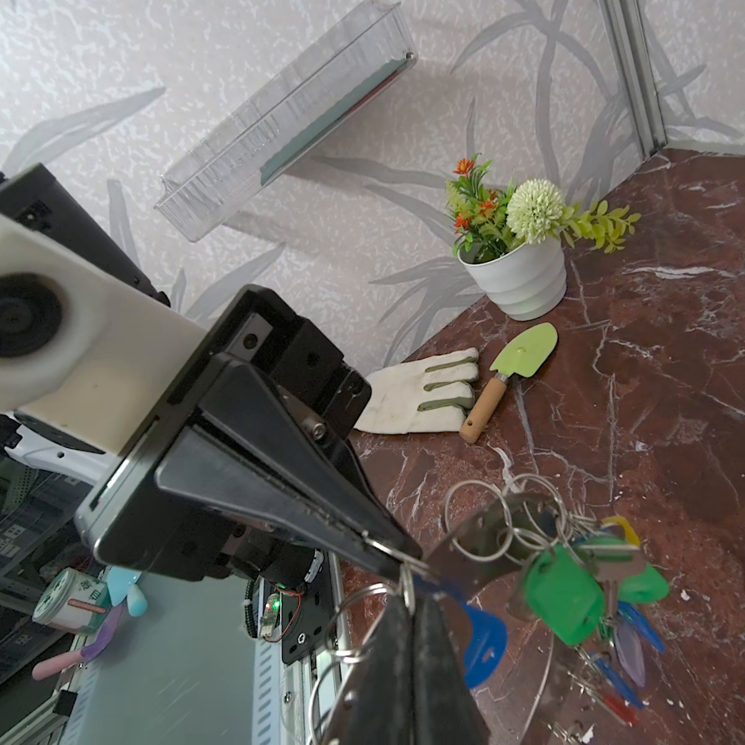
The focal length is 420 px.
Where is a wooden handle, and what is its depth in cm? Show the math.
Location: (494, 392)
Endpoints: (465, 440), (502, 376)
Apparent size = √((502 − 465)² + (440 − 376)²) = 74 px
Actual size ≈ 8.8 cm
Depth = focal length × actual size ÷ apparent size = 420 × 8.8 ÷ 74 = 49.9 cm
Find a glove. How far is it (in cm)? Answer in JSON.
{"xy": [424, 397], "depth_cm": 59.5}
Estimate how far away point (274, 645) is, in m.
0.49
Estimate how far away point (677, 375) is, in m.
0.41
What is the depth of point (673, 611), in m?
0.30
